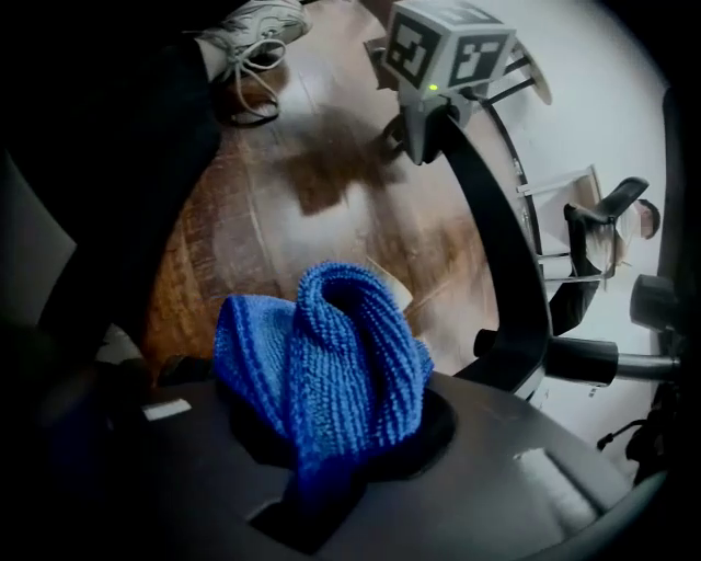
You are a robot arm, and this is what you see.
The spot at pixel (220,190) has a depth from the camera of 12.3cm.
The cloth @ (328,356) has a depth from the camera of 6.9cm.
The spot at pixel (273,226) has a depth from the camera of 14.6cm.
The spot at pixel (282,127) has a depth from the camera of 14.9cm.
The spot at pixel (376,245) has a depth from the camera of 19.9cm.
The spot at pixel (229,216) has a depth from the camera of 12.7cm.
